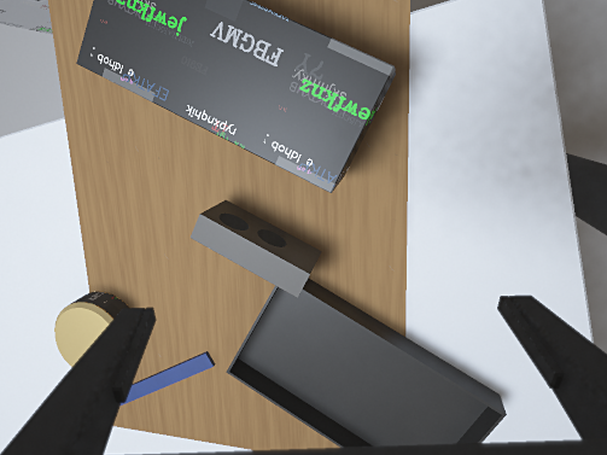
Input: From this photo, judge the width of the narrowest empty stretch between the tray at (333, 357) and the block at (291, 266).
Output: 5 mm
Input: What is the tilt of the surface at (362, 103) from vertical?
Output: 90 degrees
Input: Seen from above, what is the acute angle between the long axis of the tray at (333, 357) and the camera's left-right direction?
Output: 28 degrees
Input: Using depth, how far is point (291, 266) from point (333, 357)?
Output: 125 mm
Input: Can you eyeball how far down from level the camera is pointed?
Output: 70 degrees
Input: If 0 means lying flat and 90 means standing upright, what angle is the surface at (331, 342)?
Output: 0 degrees
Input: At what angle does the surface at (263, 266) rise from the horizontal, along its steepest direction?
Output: 0 degrees
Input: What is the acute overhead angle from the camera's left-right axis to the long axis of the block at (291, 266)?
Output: 26 degrees
